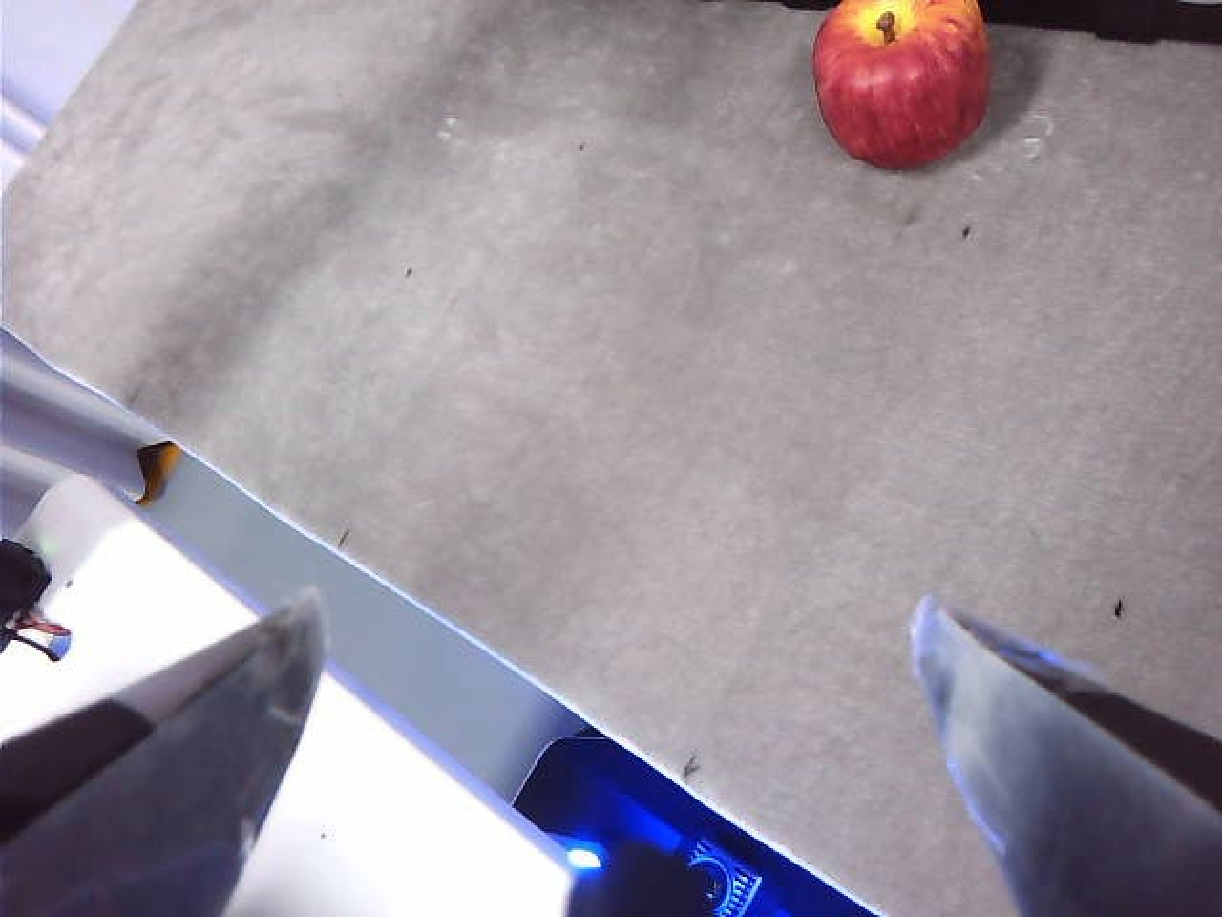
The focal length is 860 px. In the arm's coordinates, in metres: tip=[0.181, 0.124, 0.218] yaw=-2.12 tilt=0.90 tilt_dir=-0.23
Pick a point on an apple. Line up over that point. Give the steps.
Apple: at (902, 65)
Going straight down, the gripper lands at: (834, 777)
Error right in the image ~ 0.063 m
Error up in the image ~ 0.248 m
Image right, in the arm's axes = (cos(yaw), sin(yaw)) = (cos(-2.12), sin(-2.12)) = (-0.522, -0.853)
Image up, in the arm's axes = (-sin(yaw), cos(yaw)) = (0.853, -0.522)
Move = error right * image right + error up * image up = 0.063 * (-0.522, -0.853) + 0.248 * (0.853, -0.522) = (0.179, -0.183) m
Target = tip + move = (0.181, 0.124) + (0.179, -0.183) = (0.360, -0.059) m
Length of the move = sqrt(0.179**2 + (-0.183)**2) = 0.256 m
Lined up before moving (within 0.02 m)? 0.256 >= 0.02, so no
